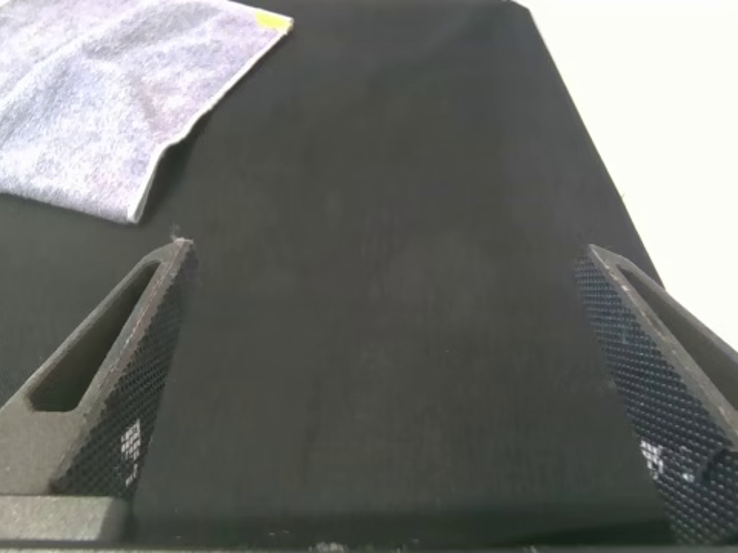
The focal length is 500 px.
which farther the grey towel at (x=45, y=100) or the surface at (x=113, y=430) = the grey towel at (x=45, y=100)
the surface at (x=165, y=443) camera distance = 275 mm
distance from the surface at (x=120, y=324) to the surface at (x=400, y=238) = 295 mm
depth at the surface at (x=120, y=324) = 95 mm
